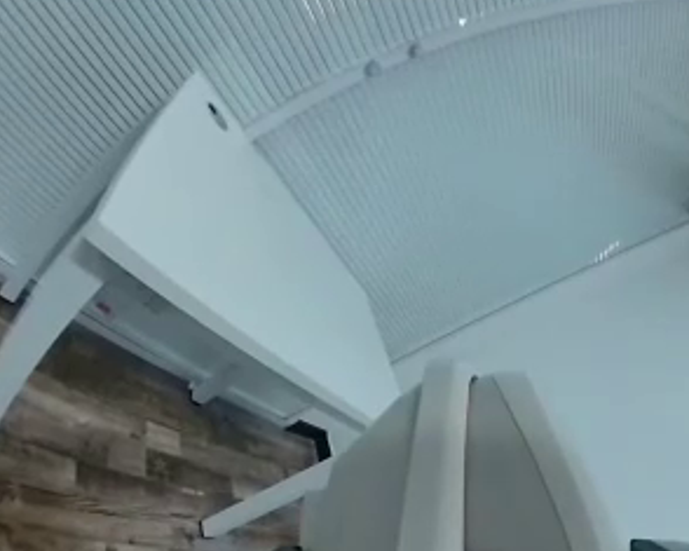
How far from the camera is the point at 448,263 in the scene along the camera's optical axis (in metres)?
1.270

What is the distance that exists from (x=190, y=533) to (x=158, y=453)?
0.259 metres

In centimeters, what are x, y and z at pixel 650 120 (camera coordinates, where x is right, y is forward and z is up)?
(96.6, 92.6, 61.9)

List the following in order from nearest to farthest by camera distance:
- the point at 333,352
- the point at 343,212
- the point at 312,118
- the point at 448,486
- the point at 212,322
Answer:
the point at 448,486, the point at 212,322, the point at 333,352, the point at 312,118, the point at 343,212

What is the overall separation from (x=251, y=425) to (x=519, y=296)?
1308 mm

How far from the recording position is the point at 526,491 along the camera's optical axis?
0.234 ft

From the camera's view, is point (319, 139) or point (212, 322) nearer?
point (212, 322)

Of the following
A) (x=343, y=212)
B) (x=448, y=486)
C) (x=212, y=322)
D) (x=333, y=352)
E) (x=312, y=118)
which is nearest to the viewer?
(x=448, y=486)

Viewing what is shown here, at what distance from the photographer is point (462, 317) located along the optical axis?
1.479m

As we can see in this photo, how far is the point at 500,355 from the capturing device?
4.516ft

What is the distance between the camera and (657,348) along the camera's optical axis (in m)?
1.097

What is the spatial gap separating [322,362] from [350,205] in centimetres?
60.3

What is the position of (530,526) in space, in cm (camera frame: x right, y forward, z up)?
(4.3, 6.4, -6.2)

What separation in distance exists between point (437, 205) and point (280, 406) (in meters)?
1.103

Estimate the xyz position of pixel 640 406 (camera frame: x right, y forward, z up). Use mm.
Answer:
(1159, 1000, -480)

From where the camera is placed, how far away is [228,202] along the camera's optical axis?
1.974 ft

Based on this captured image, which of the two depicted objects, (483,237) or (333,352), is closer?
(333,352)

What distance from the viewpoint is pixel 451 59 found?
0.833m

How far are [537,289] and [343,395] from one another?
1.224 metres

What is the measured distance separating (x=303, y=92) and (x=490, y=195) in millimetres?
633

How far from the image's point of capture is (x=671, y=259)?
1290 mm

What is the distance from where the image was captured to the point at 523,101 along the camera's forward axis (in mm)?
907
